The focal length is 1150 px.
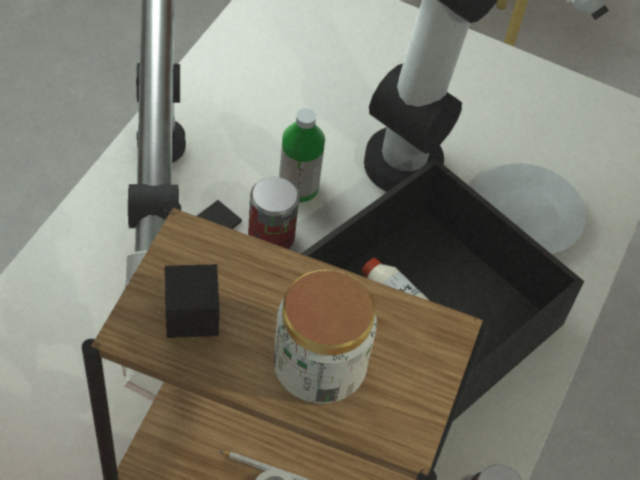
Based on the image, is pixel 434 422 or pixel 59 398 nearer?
pixel 434 422

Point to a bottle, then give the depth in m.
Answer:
[303, 154], 1.752 m

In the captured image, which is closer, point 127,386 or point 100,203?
point 127,386

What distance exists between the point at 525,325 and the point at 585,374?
102.3 cm

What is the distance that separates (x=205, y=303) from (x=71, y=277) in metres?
0.792

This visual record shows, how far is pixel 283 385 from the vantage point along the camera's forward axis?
991 millimetres

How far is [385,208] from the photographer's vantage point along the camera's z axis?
1.735 meters

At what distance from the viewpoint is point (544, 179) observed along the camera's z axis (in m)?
1.902

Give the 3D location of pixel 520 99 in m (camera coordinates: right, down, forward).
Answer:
(0.355, -0.249, 2.025)

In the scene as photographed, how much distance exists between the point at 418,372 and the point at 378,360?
0.037 metres

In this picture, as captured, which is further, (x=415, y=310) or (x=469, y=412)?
(x=469, y=412)

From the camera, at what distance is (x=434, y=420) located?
0.991 meters

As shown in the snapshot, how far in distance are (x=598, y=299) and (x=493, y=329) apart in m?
0.185

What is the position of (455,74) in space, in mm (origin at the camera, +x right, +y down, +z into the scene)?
(242, -296, 2048)

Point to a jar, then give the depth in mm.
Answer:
(324, 336), 920 mm

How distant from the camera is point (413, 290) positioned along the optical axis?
64.59 inches

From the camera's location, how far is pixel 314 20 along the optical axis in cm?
209.9

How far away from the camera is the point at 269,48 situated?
6.717 feet

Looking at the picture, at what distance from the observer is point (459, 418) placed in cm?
164.4
